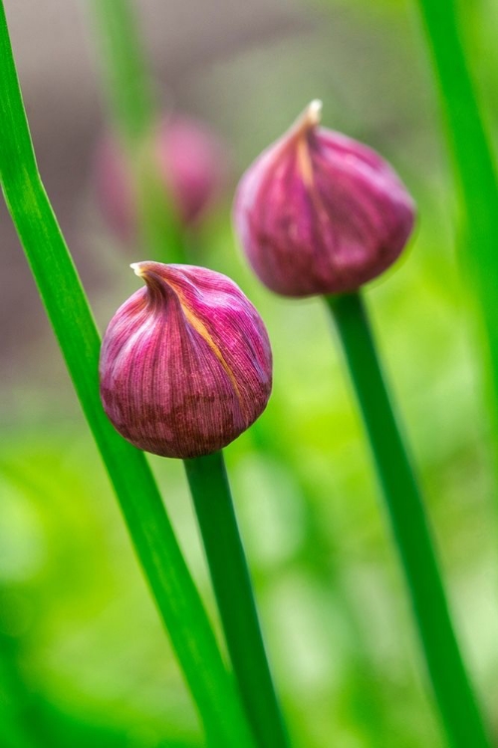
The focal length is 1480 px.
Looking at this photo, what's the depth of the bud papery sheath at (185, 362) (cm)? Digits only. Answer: 12.0
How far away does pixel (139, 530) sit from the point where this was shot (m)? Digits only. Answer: 0.129
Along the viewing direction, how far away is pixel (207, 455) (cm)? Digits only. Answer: 12.4
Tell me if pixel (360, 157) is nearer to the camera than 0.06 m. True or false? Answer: false
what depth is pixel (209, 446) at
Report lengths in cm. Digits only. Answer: 12.1
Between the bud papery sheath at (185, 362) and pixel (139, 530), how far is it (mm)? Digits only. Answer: 17
